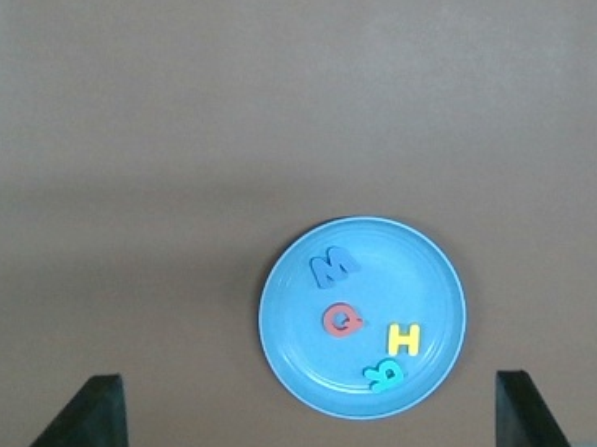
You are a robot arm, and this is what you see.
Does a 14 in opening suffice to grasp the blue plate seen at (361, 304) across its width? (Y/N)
Y.
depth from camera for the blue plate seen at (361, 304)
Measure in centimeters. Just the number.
62
